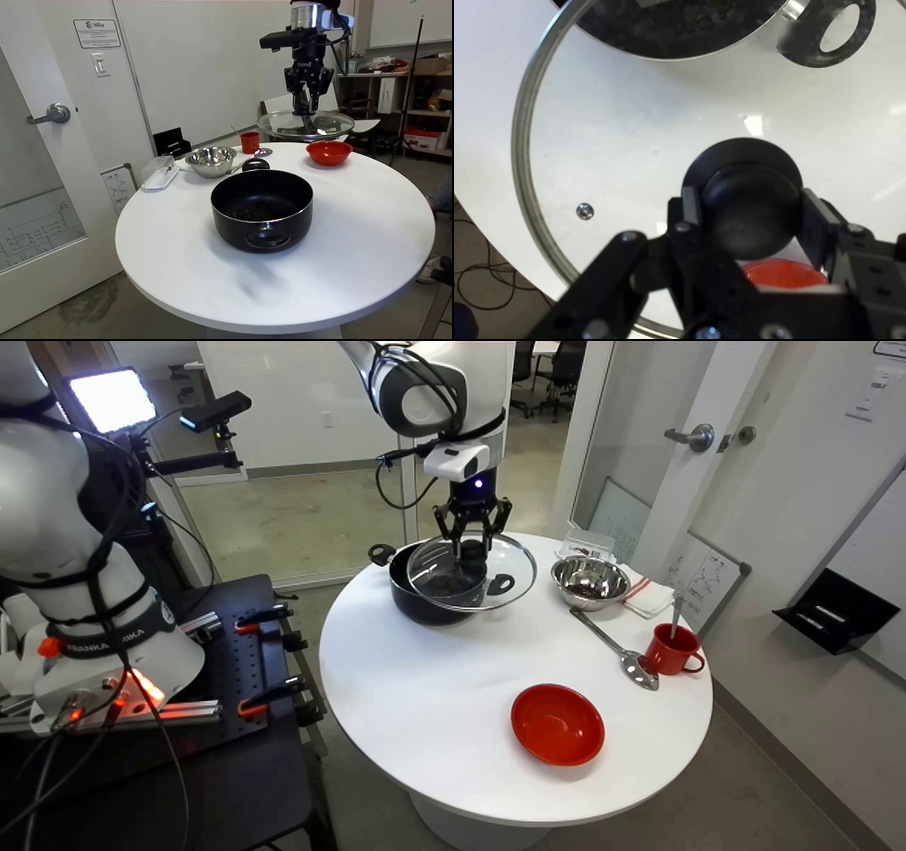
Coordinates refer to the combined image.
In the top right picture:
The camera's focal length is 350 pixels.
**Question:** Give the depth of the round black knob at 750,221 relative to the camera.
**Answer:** around 0.152 m

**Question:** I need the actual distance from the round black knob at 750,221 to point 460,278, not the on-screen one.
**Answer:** around 1.597 m

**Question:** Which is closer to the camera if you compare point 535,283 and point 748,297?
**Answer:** point 748,297

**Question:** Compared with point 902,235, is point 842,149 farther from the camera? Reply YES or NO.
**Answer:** YES

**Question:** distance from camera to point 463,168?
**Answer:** around 0.422 m

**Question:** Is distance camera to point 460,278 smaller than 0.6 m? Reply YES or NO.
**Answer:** NO

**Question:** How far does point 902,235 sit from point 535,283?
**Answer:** around 0.487 m

